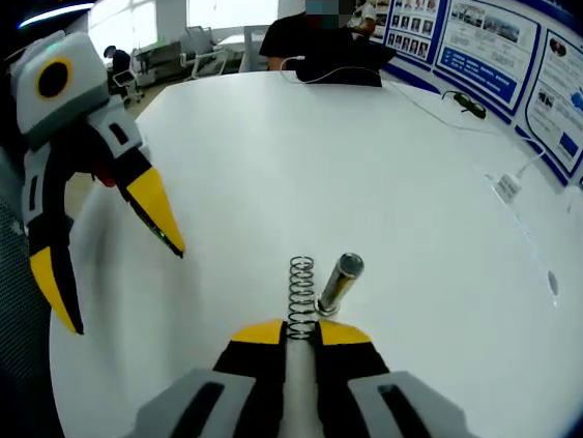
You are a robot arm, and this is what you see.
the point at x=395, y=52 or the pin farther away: the point at x=395, y=52
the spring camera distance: 13 cm
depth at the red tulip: not in frame
